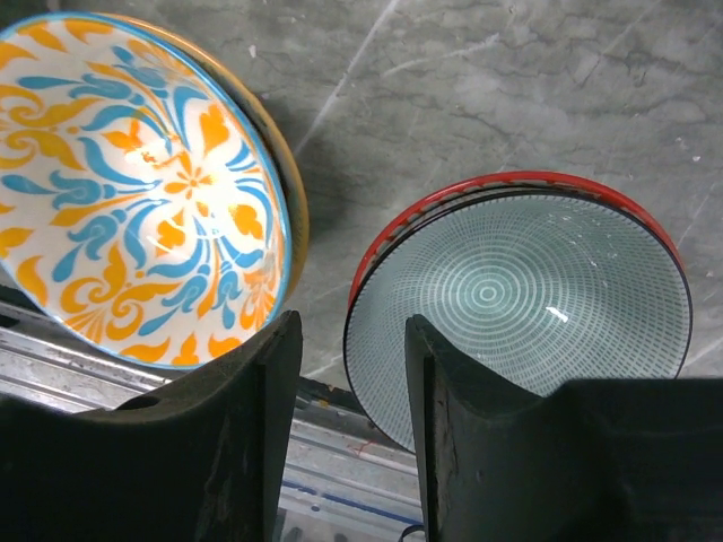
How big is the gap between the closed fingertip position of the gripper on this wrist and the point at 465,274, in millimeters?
59

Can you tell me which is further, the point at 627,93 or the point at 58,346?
the point at 58,346

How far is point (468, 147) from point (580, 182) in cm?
6.6

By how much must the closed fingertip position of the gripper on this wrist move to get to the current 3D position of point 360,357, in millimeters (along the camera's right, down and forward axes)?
(0, 15, 10)

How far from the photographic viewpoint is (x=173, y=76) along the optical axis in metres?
0.152

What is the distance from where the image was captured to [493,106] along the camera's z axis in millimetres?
179

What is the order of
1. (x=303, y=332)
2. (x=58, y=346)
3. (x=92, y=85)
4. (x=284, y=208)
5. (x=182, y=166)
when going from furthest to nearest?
(x=58, y=346), (x=303, y=332), (x=182, y=166), (x=92, y=85), (x=284, y=208)

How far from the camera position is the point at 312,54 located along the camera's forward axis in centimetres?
17.9

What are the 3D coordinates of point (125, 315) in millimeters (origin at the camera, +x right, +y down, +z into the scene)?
(-100, 20, 181)

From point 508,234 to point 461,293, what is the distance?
3.4 centimetres

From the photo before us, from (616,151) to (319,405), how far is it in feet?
0.703

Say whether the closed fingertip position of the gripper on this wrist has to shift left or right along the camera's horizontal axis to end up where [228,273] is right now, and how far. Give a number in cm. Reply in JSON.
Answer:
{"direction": "left", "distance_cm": 5.8}

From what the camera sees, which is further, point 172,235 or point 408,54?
point 172,235

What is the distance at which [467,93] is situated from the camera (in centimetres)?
17.8

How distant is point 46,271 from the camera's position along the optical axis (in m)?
0.173

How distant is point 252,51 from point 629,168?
164 mm

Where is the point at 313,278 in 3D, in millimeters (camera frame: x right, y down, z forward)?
(-29, 5, 227)

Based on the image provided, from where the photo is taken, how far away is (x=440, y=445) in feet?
0.253

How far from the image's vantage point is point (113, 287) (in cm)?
18.6

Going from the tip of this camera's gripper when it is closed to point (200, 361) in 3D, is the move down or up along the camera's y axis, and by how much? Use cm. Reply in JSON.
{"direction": "down", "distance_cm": 1.9}

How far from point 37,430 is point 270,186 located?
4.05 inches

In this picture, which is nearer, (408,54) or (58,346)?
(408,54)

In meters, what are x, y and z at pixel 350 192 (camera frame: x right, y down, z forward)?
(-0.009, -0.034, 0.204)

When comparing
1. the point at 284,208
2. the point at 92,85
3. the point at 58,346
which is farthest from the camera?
the point at 58,346

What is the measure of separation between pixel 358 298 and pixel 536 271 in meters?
0.081

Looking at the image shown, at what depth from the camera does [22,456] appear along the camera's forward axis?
3.2 centimetres

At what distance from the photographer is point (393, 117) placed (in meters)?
0.186
